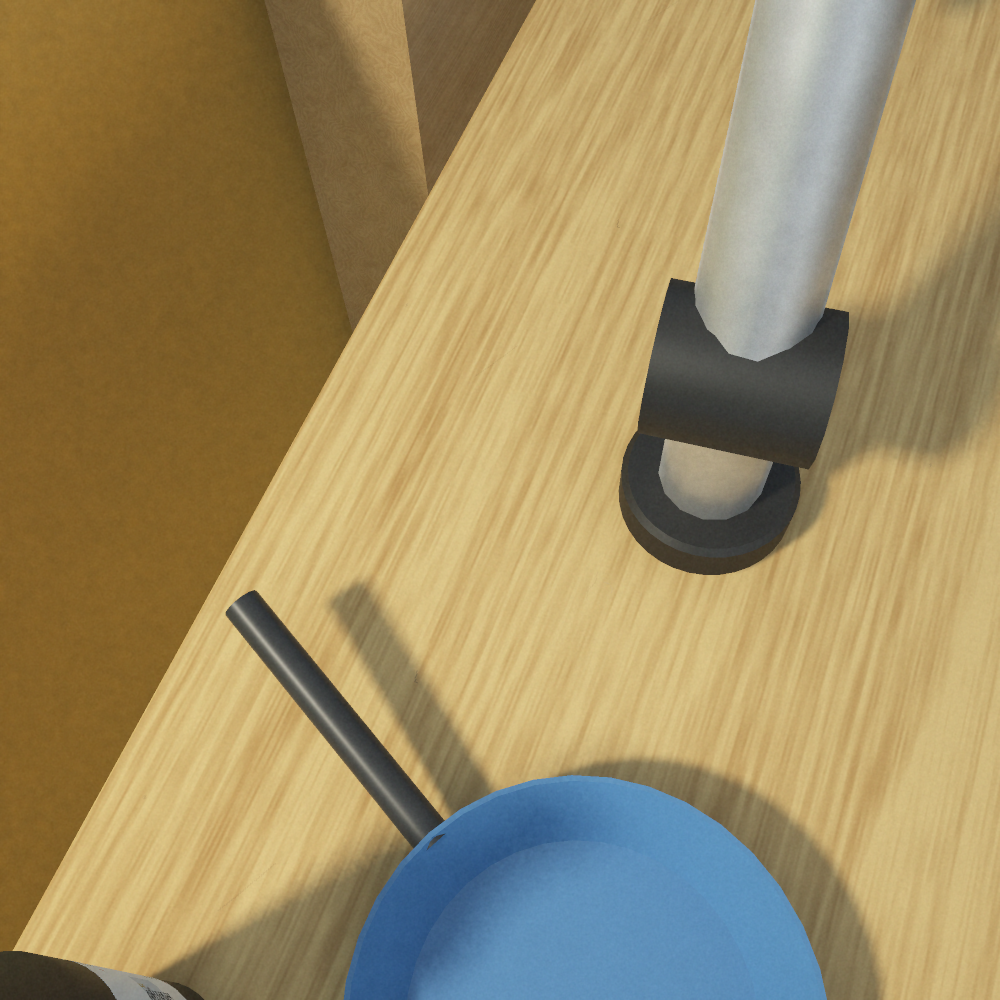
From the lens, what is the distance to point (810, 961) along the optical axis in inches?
21.46

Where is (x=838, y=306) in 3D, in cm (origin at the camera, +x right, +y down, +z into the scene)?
(24.2, -13.8, 78.1)

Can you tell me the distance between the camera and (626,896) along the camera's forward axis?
601 millimetres

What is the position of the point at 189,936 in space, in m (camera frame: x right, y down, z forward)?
(-0.172, 0.241, 0.605)

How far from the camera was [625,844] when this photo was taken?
2.004 ft

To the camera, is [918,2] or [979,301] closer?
[979,301]

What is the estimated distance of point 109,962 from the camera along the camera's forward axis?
0.600 meters

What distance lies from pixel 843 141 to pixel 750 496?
0.771ft

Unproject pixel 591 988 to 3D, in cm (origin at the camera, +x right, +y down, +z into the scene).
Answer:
(4.9, 25.9, 58.0)

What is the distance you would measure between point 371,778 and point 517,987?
0.442 ft

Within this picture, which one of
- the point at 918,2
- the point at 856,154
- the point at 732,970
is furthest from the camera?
the point at 918,2

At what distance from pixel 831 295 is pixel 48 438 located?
591 millimetres

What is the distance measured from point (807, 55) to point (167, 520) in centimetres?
76.9

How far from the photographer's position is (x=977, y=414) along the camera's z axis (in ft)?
2.417

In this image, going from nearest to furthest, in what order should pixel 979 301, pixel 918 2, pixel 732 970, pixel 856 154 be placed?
pixel 856 154 < pixel 732 970 < pixel 979 301 < pixel 918 2

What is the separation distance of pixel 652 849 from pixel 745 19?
68.4cm

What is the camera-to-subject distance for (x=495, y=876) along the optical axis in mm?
608

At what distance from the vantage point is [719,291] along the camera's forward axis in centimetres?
53.3

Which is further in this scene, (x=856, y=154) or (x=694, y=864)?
(x=694, y=864)

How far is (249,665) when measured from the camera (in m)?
0.675

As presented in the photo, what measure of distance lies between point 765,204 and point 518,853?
0.369 meters

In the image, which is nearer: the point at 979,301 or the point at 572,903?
the point at 572,903

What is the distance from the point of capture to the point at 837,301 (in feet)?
2.569
